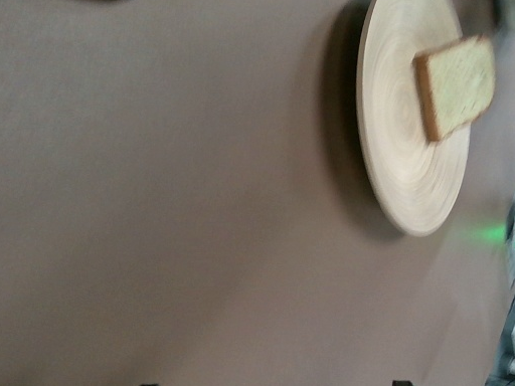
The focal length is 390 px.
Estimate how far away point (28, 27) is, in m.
0.202
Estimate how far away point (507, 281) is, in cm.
103.3
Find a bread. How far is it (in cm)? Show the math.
Location: (455, 72)
Edge pixels: (451, 44), (464, 124)
Size in pixels = √((464 − 451)² + (124 − 44)²) = 81 px
True size ≈ 10.5 cm
Depth = focal length × true size ÷ size in pixels = 390 × 10.5 ÷ 81 = 50.6 cm
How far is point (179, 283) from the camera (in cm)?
28.2
